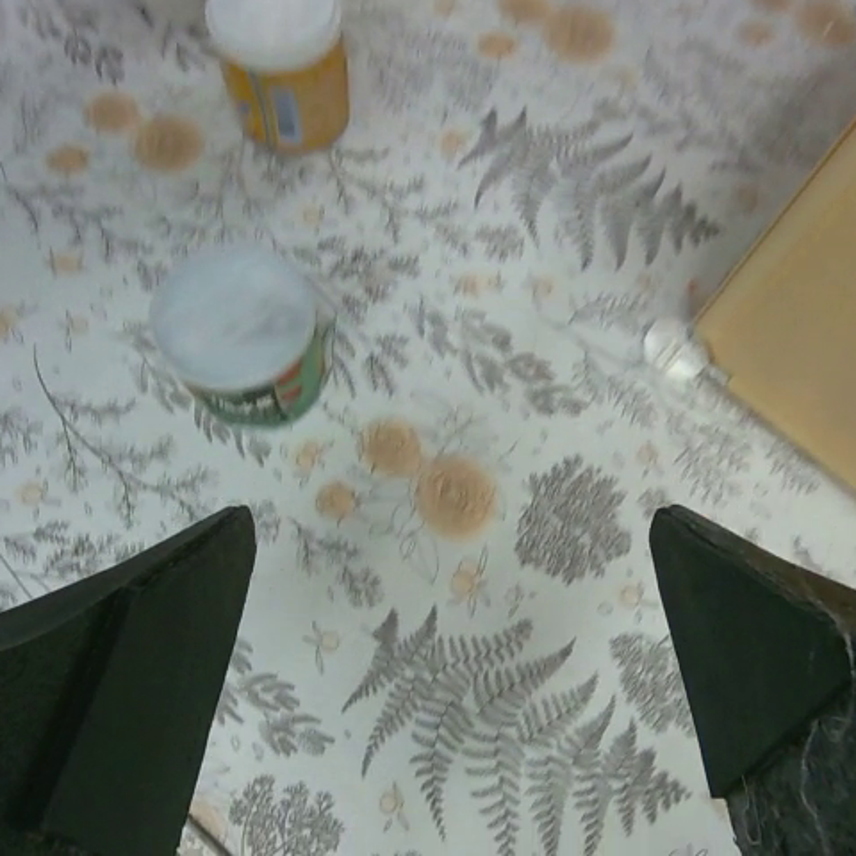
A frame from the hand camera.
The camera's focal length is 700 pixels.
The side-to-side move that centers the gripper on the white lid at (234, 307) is 9cm to the left.
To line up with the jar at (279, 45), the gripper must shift left.
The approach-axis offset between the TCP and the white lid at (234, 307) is 15cm.
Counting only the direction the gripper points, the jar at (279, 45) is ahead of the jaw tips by 27cm.
